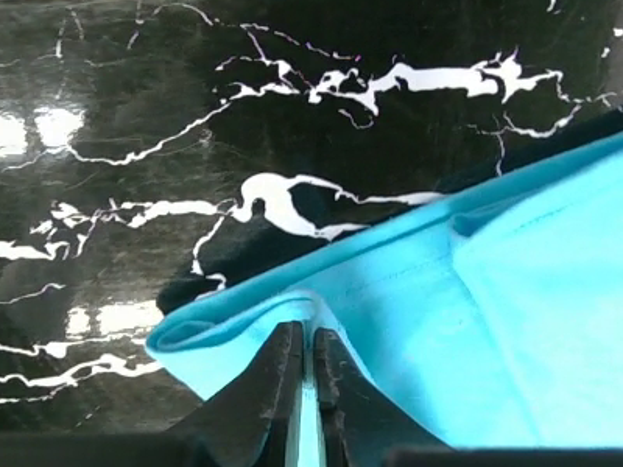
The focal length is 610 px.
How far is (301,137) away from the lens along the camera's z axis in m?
0.168

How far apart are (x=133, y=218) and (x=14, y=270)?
0.043 metres

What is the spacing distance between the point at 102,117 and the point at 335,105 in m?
0.062

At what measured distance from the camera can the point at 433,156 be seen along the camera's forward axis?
0.565ft

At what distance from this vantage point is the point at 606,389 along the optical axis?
0.220 m

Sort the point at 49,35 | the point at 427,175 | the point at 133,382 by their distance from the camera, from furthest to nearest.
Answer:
the point at 133,382 > the point at 427,175 > the point at 49,35

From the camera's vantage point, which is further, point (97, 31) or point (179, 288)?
point (179, 288)

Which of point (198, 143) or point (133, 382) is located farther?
point (133, 382)

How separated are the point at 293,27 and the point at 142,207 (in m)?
0.066

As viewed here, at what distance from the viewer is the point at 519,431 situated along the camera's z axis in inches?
9.01

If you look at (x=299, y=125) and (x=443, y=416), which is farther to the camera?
(x=443, y=416)

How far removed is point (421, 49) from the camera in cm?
15.7

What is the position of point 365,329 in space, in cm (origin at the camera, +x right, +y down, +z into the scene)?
(1.8, 3.1, 19.8)

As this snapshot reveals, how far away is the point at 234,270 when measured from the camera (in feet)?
0.620

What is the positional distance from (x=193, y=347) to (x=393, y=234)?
0.227ft

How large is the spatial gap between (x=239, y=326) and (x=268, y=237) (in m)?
0.028

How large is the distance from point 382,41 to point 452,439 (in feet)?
0.501

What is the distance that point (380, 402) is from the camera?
0.314 feet

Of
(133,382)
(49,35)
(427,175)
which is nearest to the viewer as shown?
(49,35)

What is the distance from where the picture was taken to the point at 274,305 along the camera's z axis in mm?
178

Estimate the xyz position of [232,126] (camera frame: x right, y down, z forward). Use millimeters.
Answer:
(-21, -29, 165)

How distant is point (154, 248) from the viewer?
7.23 inches

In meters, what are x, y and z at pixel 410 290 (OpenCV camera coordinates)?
(0.031, 0.018, 0.192)
